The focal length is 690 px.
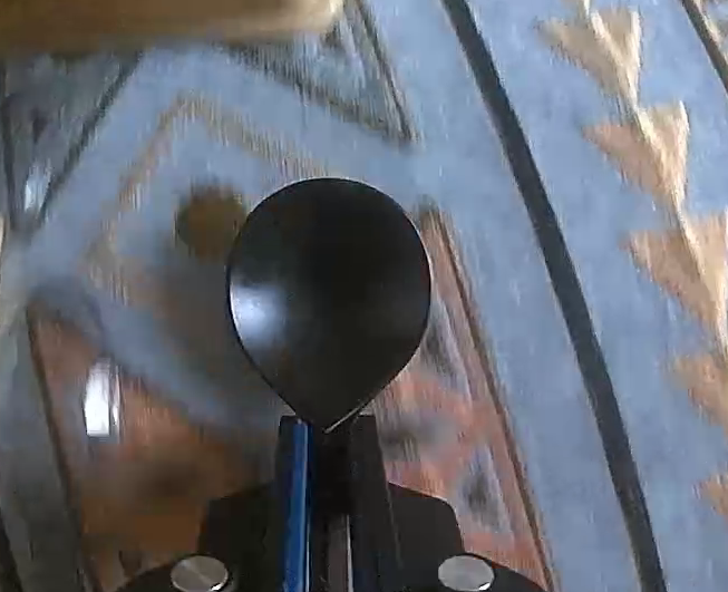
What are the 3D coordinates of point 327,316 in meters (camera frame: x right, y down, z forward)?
(-0.007, 0.004, 0.122)

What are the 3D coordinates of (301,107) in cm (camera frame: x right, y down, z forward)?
(-1.3, -4.1, 14.4)

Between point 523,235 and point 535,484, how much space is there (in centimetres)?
5.0

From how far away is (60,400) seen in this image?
0.133m

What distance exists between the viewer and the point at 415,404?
5.23 inches

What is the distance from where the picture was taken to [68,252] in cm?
13.9

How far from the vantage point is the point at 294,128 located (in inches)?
5.64

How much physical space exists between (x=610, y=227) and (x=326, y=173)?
61mm

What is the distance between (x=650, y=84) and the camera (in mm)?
145

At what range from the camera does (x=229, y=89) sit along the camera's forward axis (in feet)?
0.476

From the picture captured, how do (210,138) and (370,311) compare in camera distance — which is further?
(210,138)

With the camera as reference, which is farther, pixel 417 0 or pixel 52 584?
pixel 417 0

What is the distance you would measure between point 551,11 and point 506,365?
8.3cm

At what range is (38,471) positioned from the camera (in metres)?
0.131

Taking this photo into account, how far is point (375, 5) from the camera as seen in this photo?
148 millimetres

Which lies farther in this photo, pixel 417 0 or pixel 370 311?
pixel 417 0

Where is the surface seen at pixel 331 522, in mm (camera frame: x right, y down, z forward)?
(-5, 39, 113)

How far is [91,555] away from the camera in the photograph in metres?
0.127

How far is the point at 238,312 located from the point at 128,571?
0.059 meters

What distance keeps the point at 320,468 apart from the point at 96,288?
6.2 centimetres

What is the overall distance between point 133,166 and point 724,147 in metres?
0.135
